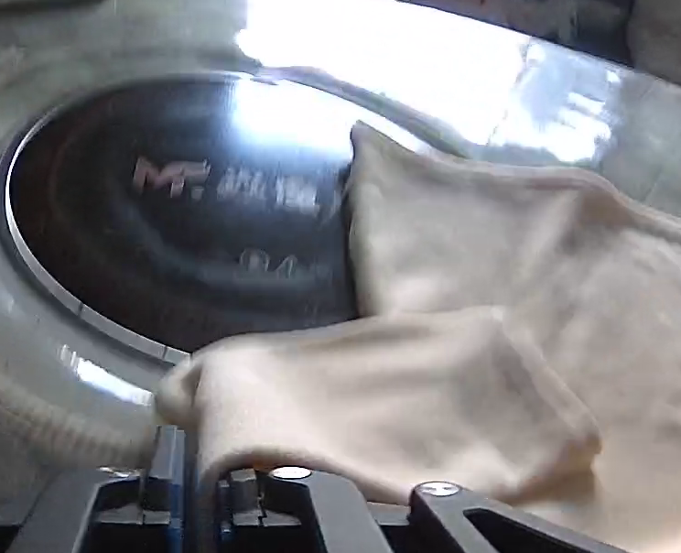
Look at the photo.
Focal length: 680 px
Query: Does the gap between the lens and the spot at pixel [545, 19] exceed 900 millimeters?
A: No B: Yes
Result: B
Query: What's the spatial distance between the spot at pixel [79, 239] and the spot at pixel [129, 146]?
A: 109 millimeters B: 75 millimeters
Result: B
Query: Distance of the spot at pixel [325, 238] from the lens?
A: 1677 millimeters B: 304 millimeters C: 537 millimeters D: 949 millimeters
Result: B
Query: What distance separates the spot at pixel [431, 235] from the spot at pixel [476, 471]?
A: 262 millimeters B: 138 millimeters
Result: B
